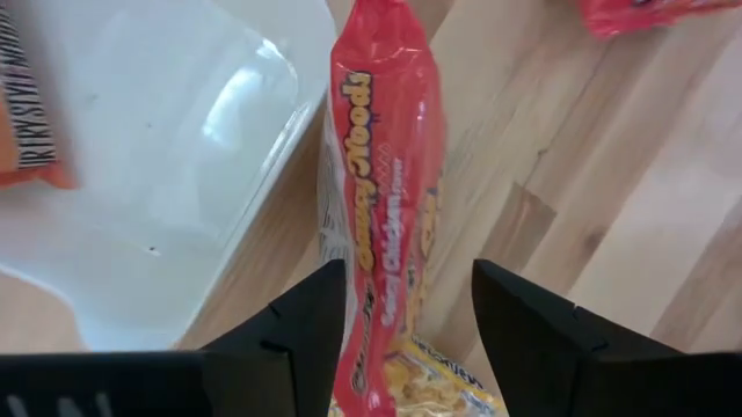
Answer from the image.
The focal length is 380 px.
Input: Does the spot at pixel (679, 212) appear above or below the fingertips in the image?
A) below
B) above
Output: B) above
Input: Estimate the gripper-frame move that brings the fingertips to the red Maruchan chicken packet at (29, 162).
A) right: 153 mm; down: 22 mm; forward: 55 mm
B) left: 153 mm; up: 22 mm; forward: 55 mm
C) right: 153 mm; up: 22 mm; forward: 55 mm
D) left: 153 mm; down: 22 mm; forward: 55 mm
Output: B) left: 153 mm; up: 22 mm; forward: 55 mm
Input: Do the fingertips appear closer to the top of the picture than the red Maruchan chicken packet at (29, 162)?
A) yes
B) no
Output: B) no
